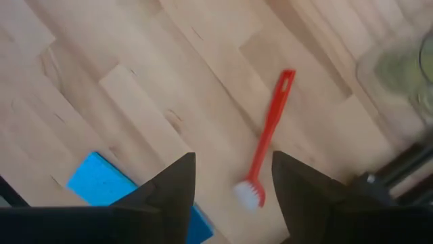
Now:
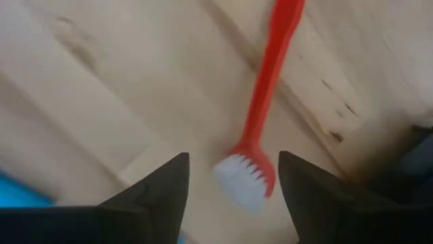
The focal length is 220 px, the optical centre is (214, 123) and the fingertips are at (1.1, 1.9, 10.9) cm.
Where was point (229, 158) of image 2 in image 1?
[241, 183]
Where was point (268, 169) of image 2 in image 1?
[261, 190]
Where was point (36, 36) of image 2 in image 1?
[157, 117]
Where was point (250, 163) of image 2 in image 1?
[252, 185]
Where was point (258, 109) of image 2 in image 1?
[256, 158]
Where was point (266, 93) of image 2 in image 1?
[261, 151]
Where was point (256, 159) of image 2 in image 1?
[255, 184]
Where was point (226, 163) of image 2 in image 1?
[239, 186]
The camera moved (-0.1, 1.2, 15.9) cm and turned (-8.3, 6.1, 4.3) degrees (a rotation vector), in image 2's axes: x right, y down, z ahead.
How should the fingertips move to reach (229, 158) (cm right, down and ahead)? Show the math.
Match in image 1: (241, 183)
Lens distortion: small, but the point shifts too little to triangulate reliably
Depth: about 15.3 cm
Right of the camera = (x - centre x) * depth / focal length = (229 - 214) * 15.3 / 220 = 1.0 cm
Down from the camera = (y - centre y) * depth / focal length = (158 - 123) * 15.3 / 220 = 2.4 cm
Offset = (right, down, depth) - fingertips = (1.0, 2.4, 15.3) - (1.1, 1.9, 10.9) = (-0.1, 0.5, 4.4) cm
Between the fingers? no
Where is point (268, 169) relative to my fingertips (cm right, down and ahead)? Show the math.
Match in image 1: (261, 190)
Lens distortion: small
Without the rotation = (261, 190) rotated by (8.3, -6.1, -4.3) degrees = (239, 153)
Shift in x = 239 - 268 = -29 px
Pixels from centre = 239 - 214 = 25 px
Depth = (focal length * move right - pixels from centre * move ahead) / shift = (220 * (-0.1) - 25 * 15.9) / (-29) = (-22 - 397.5) / (-29) = -419.5 / (-29) = 14.5 cm
Right of the camera = (x - centre x) * depth / focal length = (268 - 214) * 14.5 / 220 = 3.6 cm
Down from the camera = (y - centre y) * depth / focal length = (169 - 123) * 14.5 / 220 = 3.0 cm
Offset = (right, down, depth) - fingertips = (3.6, 3.0, 14.5) - (1.1, 1.9, 10.9) = (2.5, 1.1, 3.6) cm
Between the fingers? no
